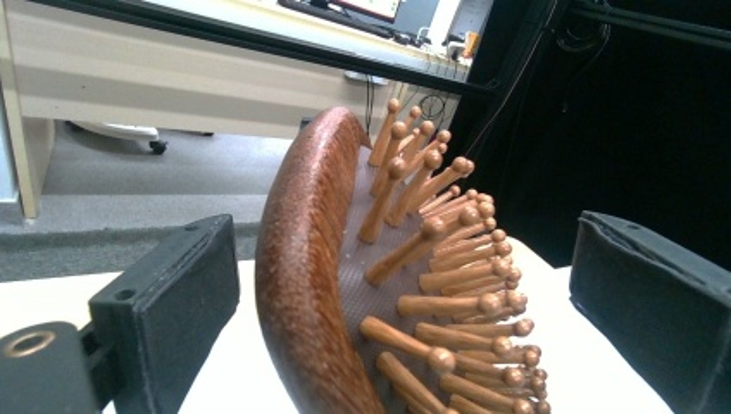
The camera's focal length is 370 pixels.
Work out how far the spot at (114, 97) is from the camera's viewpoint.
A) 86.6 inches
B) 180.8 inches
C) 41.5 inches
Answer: C
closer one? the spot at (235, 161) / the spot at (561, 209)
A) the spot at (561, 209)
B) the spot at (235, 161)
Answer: A
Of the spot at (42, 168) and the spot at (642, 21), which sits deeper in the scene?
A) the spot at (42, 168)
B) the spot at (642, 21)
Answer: A
